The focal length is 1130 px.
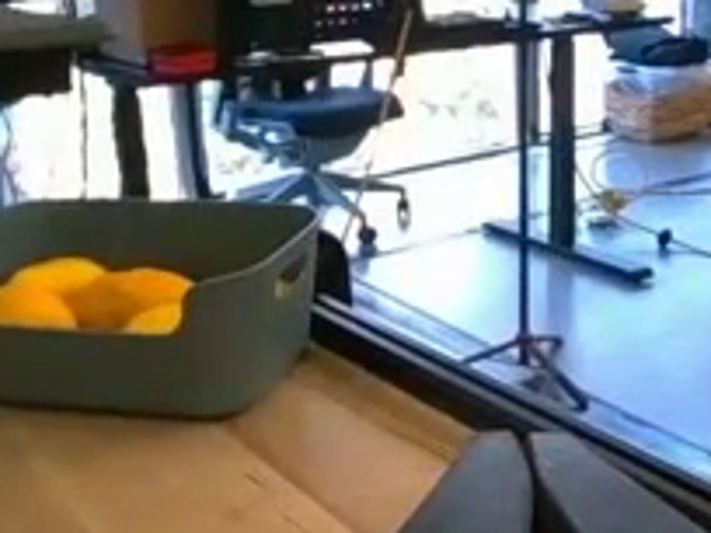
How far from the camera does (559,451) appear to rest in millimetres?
99

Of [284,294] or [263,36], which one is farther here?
[263,36]

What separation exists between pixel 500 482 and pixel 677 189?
4450mm

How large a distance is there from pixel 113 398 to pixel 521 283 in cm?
269.8

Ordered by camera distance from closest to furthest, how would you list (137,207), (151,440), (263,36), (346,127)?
(151,440), (137,207), (263,36), (346,127)

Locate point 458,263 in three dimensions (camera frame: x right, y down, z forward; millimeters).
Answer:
(345, -10, 3692)

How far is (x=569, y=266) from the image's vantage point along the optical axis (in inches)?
140.08

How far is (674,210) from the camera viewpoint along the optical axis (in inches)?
158.45

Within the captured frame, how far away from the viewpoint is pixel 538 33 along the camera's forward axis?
2885 mm

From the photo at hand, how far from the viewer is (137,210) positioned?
69.0cm

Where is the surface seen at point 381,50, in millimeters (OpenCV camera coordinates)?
(69, -511, 2687)

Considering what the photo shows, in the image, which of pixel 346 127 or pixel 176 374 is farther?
pixel 346 127

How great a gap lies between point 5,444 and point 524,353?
90.81 inches

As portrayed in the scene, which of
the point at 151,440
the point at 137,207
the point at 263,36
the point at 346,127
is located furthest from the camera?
the point at 346,127

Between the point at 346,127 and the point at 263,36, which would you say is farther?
the point at 346,127

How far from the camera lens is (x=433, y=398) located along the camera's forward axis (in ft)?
1.91

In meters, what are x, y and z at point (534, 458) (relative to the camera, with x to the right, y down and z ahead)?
(0.016, 0.017, 0.097)

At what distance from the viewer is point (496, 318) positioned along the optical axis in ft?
10.38

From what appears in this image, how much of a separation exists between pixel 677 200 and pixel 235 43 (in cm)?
223.4

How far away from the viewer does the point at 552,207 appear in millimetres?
3584

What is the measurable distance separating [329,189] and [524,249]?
927 mm

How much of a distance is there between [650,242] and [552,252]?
0.33 m

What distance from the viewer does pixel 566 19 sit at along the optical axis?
299.2 centimetres
